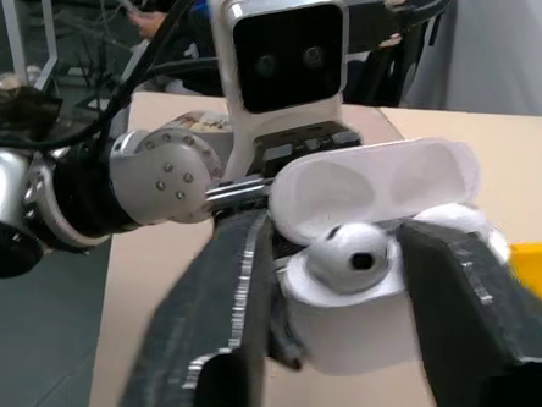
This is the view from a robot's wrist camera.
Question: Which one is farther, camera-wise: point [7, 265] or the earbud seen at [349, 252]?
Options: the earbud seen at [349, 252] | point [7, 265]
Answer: point [7, 265]

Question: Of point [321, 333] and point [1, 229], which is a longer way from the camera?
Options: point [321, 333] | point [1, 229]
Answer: point [1, 229]

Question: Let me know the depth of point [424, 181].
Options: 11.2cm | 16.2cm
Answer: 11.2cm

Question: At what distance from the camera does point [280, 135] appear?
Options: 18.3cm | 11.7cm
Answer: 18.3cm

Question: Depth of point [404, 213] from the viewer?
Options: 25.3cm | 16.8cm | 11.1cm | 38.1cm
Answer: 11.1cm

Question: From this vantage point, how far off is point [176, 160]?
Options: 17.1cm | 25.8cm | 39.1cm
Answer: 25.8cm

